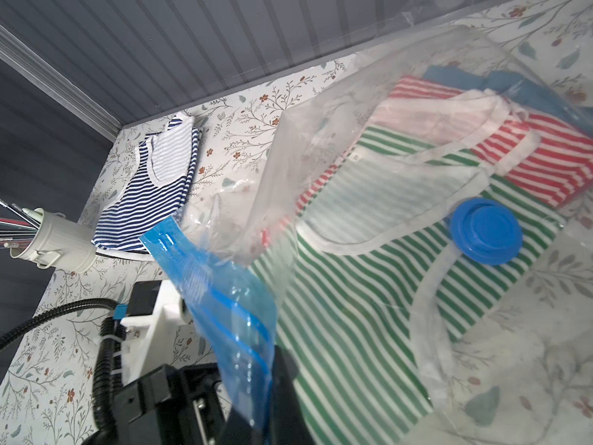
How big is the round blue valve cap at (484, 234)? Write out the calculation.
Actual size ≈ 4.8 cm
Edge pixels: (469, 257), (504, 205)
Apparent size = √((504 - 469)² + (257 - 205)²) = 63 px
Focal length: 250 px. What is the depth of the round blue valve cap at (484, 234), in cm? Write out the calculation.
Depth = focal length × actual size / apparent size = 250 × 4.8 / 63 = 19.0 cm
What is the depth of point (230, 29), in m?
0.470
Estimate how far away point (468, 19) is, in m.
0.353
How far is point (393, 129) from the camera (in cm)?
27.5
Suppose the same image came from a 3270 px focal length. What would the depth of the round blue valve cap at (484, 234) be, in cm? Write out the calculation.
Depth = focal length × actual size / apparent size = 3270 × 4.8 / 63 = 249.1 cm
